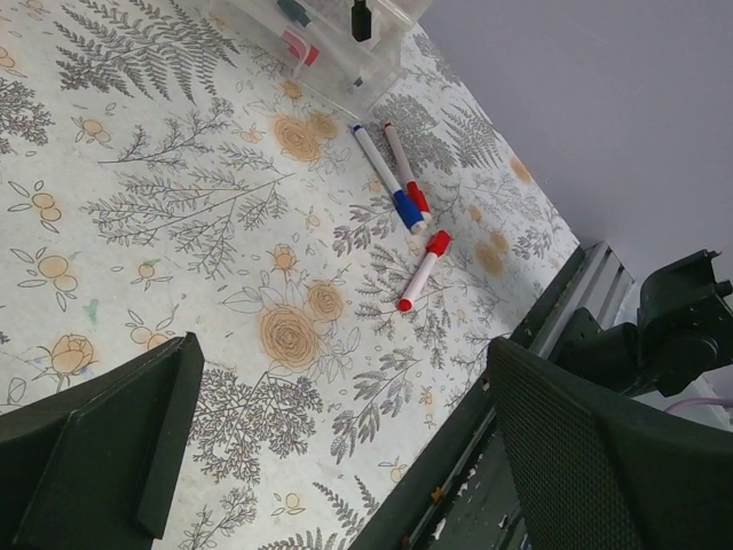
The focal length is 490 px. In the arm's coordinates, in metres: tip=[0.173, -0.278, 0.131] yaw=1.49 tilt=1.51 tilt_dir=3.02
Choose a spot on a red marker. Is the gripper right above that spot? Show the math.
Red marker: at (438, 245)
Spot straight below the gripper: (188, 444)
Offset right in the picture ≈ 0.176 m
Offset up in the picture ≈ 0.198 m
Picture right, in the arm's axes = (cos(yaw), sin(yaw)) = (cos(1.49), sin(1.49)) = (0.081, 0.997)
Picture up, in the arm's axes = (-sin(yaw), cos(yaw)) = (-0.997, 0.081)
Move = offset right · picture right + offset up · picture up = 0.176 · (0.081, 0.997) + 0.198 · (-0.997, 0.081) = (-0.183, 0.192) m
Target = tip + move = (0.173, -0.278) + (-0.183, 0.192) = (-0.010, -0.086) m
Length of the move = √((-0.183)² + 0.192²) = 0.265 m
Lined up (within 0.02 m)? 0.265 ≥ 0.02, so no
